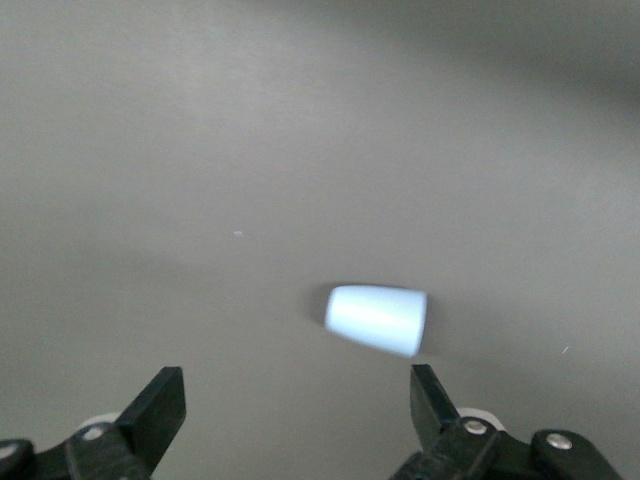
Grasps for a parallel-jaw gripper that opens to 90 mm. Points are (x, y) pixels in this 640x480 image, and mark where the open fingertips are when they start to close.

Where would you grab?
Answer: [[375, 282], [379, 352]]

